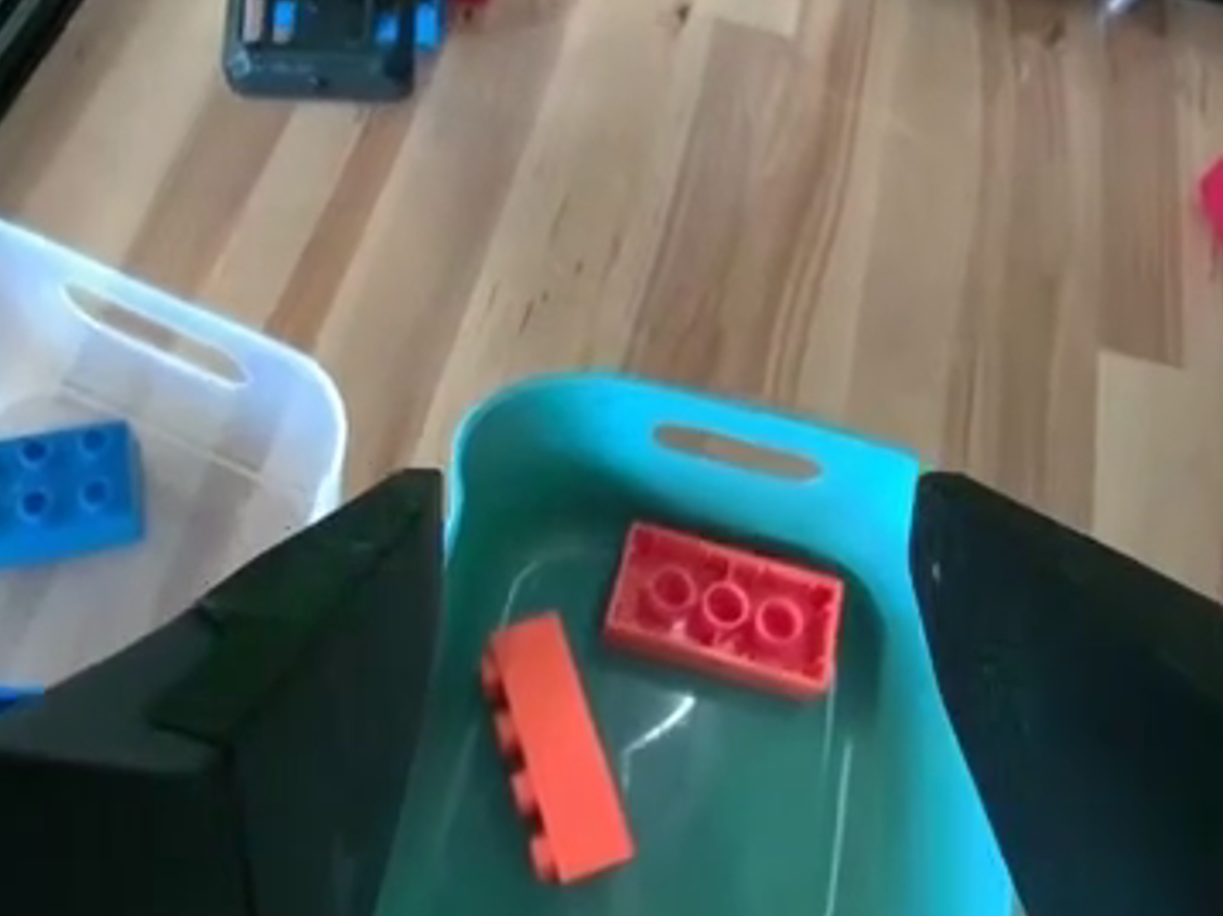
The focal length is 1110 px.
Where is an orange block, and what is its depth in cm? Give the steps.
Position in the image: (561, 743)
Endpoints: (513, 620), (590, 875)
Span in pixels = √((590 - 513)² + (875 - 620)²) = 266 px
Real span ≈ 6.5 cm
Distance = focal length · real span / span in pixels = 1110 · 6.5 / 266 = 27.1 cm
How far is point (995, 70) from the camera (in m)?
0.457
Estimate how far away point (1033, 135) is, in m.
0.442
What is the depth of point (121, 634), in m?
0.314
